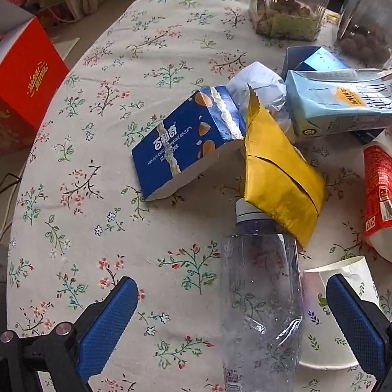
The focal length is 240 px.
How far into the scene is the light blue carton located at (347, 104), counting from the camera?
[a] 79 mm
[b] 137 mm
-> [b]
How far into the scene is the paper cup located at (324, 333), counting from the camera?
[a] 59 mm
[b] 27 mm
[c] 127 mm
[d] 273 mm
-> [c]
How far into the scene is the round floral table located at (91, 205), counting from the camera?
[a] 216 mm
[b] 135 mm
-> [a]
